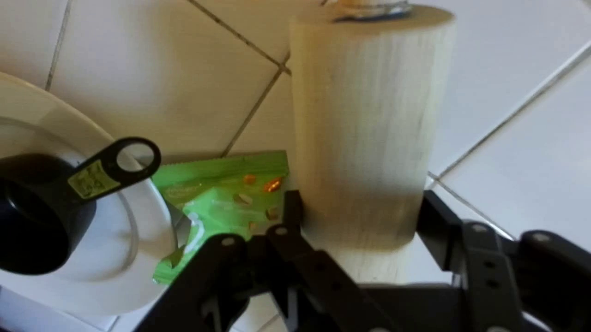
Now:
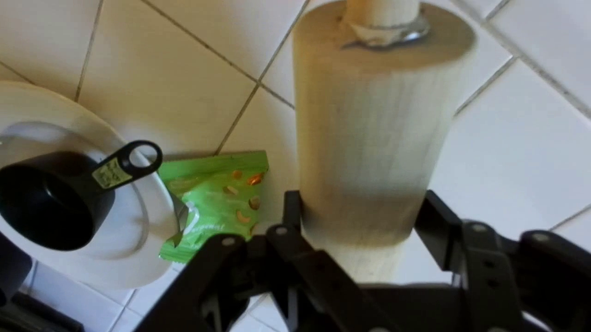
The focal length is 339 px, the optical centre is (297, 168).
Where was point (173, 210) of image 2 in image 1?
[170, 223]
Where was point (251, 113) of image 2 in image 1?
[270, 104]
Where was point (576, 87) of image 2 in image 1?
out of view
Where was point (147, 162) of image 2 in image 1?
[139, 166]
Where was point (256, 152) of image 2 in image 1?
[274, 152]
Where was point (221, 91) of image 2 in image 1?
[233, 77]
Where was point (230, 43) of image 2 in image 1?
[247, 16]
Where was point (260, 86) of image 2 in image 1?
[284, 72]
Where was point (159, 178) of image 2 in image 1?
[154, 184]
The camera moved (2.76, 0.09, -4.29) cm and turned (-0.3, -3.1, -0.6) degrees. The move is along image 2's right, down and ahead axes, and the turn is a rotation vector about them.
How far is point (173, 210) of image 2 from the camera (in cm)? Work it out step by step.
Match in image 1: (170, 223)
Lens distortion: small
Corrected for the turn = (170, 223) rotated by (0.3, 3.1, 0.6) degrees = (190, 219)
Parallax in x = 190 - 173 = 17 px
Pixels from centre = 190 - 297 = -107 px
Depth = (focal length * move right - pixels from centre * move ahead) / parallax = (339 * 2.76 - (-107) * (-4.29)) / 17 = (935.64 - 459.03) / 17 = 476.61 / 17 = 28.0 cm
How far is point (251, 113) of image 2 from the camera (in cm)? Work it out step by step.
Match in image 1: (270, 104)
Lens distortion: small
Corrected for the turn = (270, 104) rotated by (0.3, 3.1, 0.6) degrees = (289, 102)
Parallax in x = 289 - 251 = 38 px
Pixels from centre = 289 - 297 = -8 px
Depth = (focal length * move right - pixels from centre * move ahead) / parallax = (339 * 2.76 - (-8) * (-4.29)) / 38 = (935.64 - 34.32) / 38 = 901.32 / 38 = 23.7 cm
